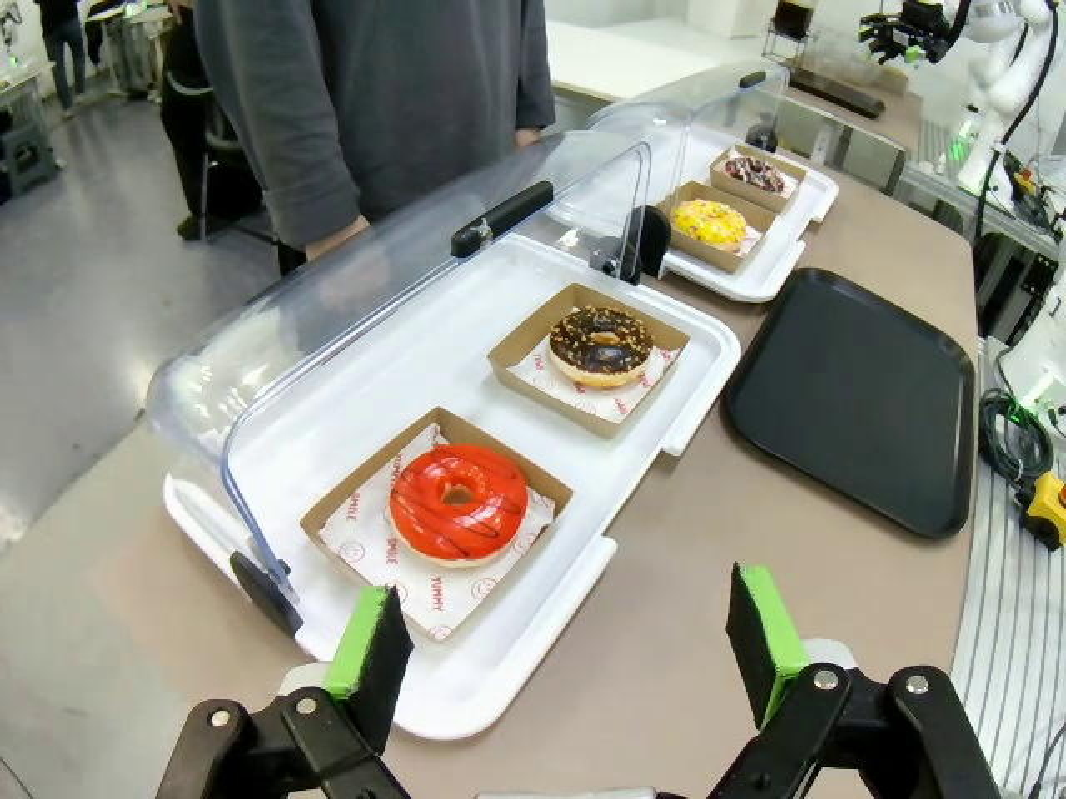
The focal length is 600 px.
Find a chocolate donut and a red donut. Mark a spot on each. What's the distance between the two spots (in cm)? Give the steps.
Chocolate donut: pixel (602, 345), depth ≈ 53.3 cm
Red donut: pixel (460, 498), depth ≈ 41.2 cm
Offset across the image ≈ 16.3 cm
Depth offset = 53.3 - 41.2 = 12.1 cm
Straight-line distance = √(offset across the image² + depth offset²) = √(16.3² + 12.1²) = 20.3 cm
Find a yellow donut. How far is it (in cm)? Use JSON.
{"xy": [712, 223], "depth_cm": 69.2}
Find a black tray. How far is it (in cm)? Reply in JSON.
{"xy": [850, 387], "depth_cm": 56.8}
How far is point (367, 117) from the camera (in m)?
0.58
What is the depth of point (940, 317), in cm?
68.0
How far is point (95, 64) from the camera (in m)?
3.37
